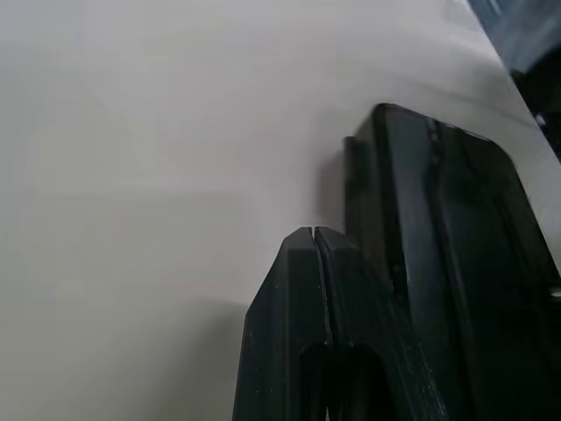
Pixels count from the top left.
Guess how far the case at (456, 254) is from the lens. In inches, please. 4.8 inches
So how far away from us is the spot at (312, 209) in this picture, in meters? 0.141 meters
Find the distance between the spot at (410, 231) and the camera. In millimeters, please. 119 millimeters
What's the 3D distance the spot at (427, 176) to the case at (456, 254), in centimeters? 3.4 centimeters
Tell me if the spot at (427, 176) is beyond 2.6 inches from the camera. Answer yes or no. Yes
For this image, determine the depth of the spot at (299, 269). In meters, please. 0.068 meters
